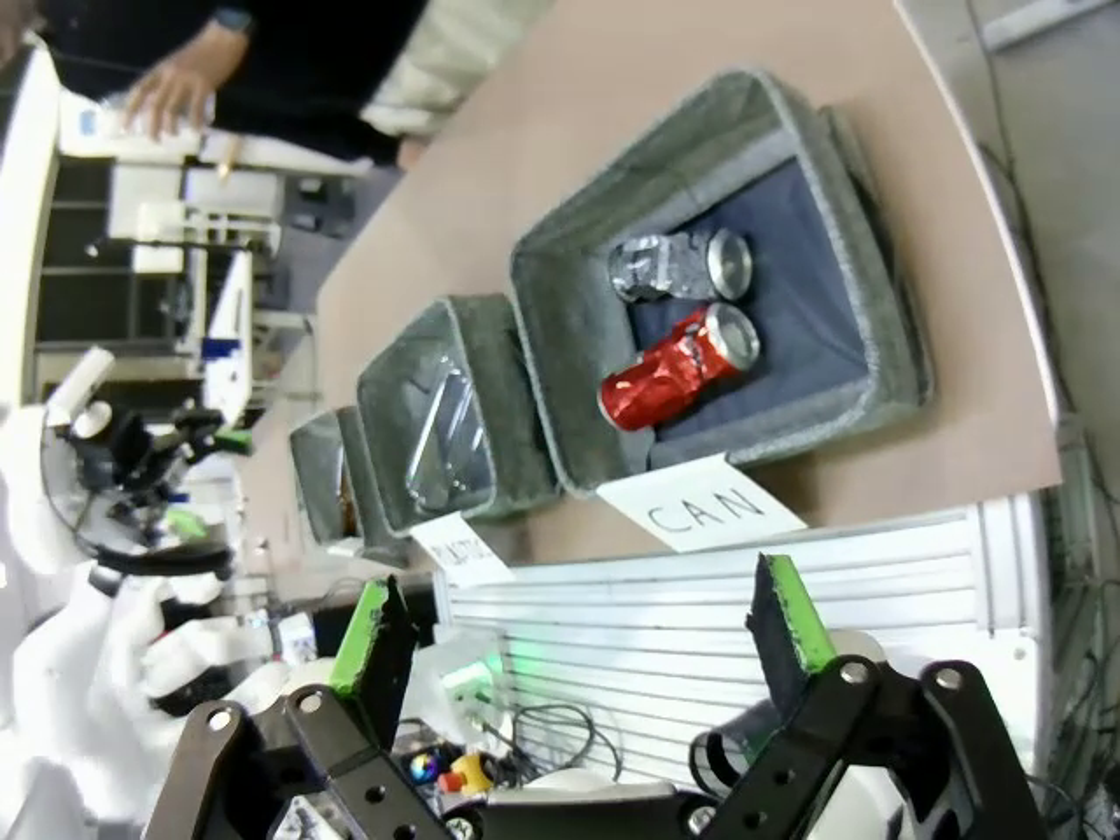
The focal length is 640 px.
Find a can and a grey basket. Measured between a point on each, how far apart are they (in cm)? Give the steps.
Can: at (713, 345), depth ≈ 42.1 cm
Grey basket: at (744, 126), depth ≈ 39.0 cm
Offset in the image plane ≈ 15.1 cm
Depth offset = 42.1 - 39.0 = 3.1 cm
Straight-line distance = sqrt(offset in the image plane^2 + depth offset^2) = sqrt(15.1^2 + 3.1^2) = 15.4 cm
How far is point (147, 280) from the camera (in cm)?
442.8
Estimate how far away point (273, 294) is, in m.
4.150
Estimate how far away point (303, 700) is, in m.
0.098
